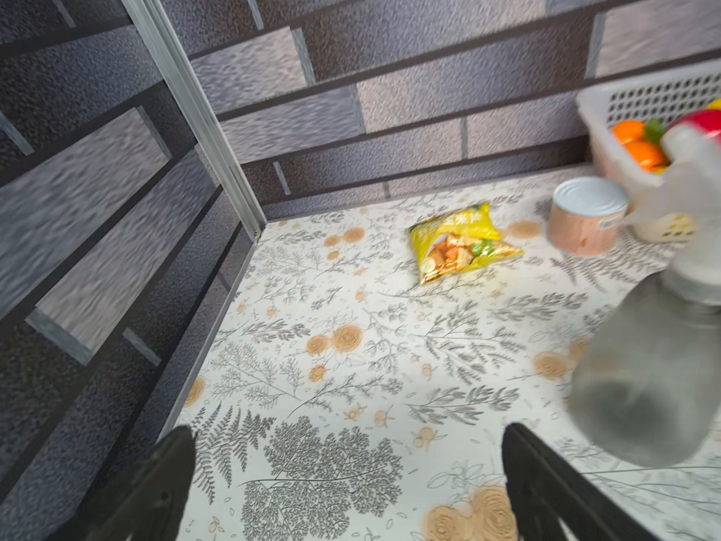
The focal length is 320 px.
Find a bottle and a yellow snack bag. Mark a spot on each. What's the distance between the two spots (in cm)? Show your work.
Bottle: pixel (653, 372), depth ≈ 19.9 cm
Yellow snack bag: pixel (456, 241), depth ≈ 40.9 cm
Gap across the image ≈ 10.1 cm
Depth gap = 40.9 − 19.9 = 21.0 cm
Straight-line distance = √(gap across the image² + depth gap²) = √(10.1² + 21.0²) = 23.3 cm
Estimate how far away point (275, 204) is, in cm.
69.0
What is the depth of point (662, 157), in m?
0.384
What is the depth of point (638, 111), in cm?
46.8
